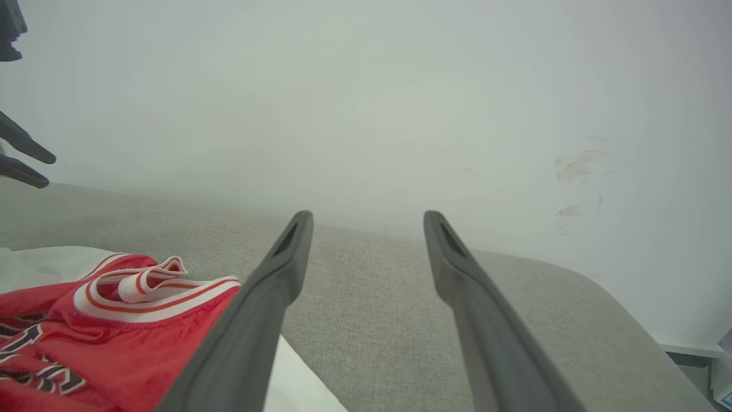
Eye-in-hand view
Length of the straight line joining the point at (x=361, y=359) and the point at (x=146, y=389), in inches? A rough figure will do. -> 6 in
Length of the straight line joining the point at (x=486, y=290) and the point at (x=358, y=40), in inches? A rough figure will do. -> 20 in
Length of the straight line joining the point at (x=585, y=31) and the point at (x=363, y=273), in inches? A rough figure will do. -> 20 in
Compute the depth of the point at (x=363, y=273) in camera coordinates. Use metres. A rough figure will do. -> 0.32 m
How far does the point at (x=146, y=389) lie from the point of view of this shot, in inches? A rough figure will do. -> 7 in
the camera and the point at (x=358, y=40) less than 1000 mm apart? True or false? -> True
